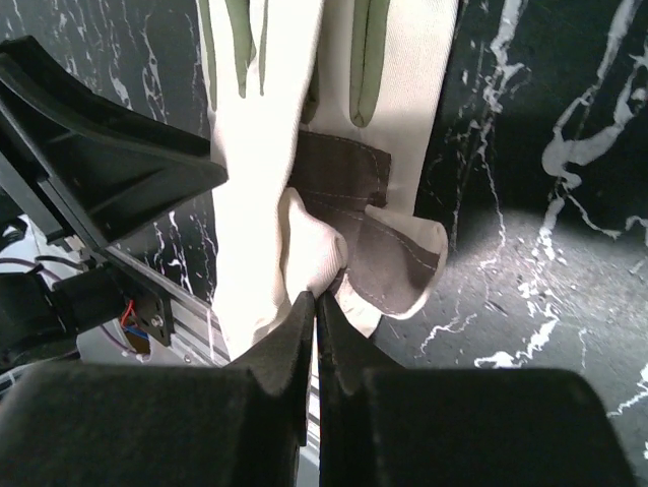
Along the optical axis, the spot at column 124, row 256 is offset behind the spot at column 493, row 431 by 422 mm.
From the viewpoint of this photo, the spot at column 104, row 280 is 437 mm away.
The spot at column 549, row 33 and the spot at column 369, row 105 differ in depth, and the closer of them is the spot at column 549, row 33.
